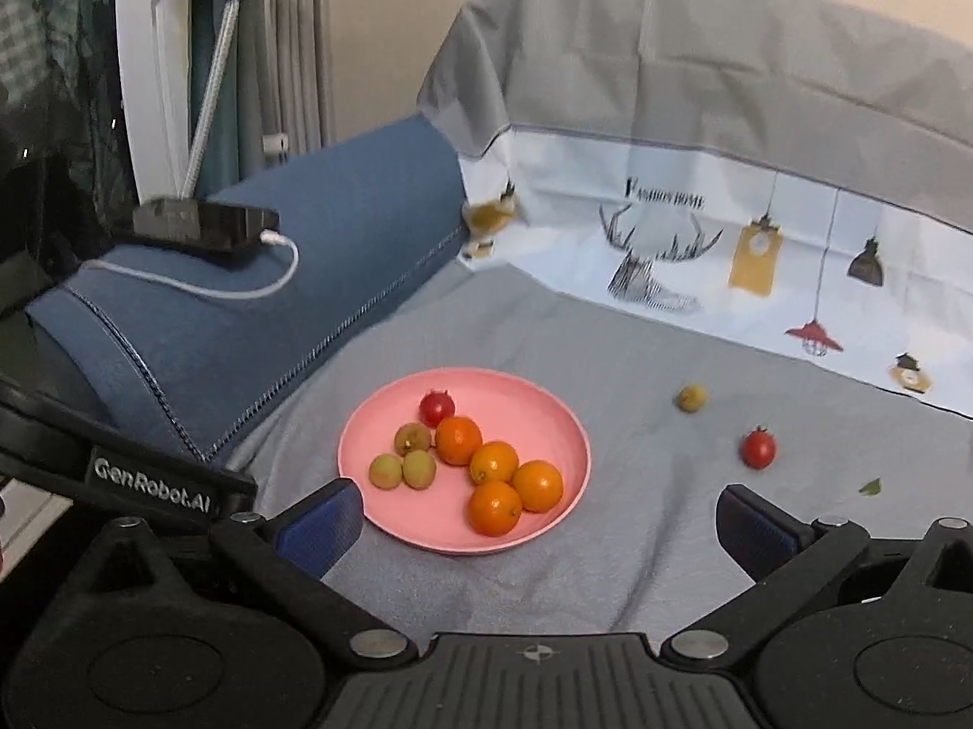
**Question:** Does moving the black phone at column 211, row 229 to the image centre require increasing its x-coordinate?
**Answer:** yes

**Question:** If a reach ended at the black phone instead of the cherry tomato at column 758, row 450, which way must the arm go to fix it, right or left?
**Answer:** right

**Question:** If this picture were rotated 90 degrees clockwise, which of the cherry tomato at column 758, row 450 or the black phone would be further left?
**Answer:** the cherry tomato

